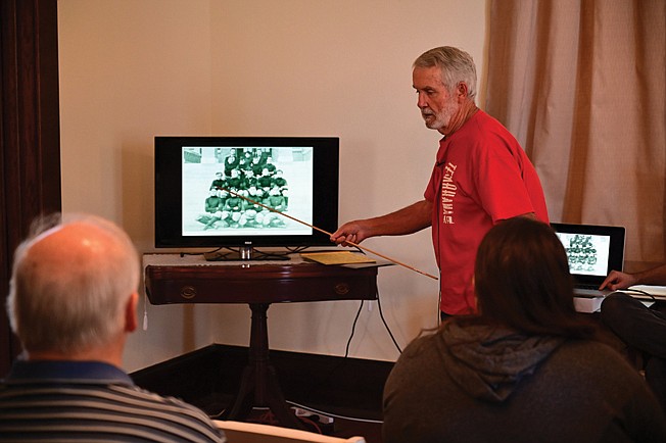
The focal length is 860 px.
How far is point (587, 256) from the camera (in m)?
3.369
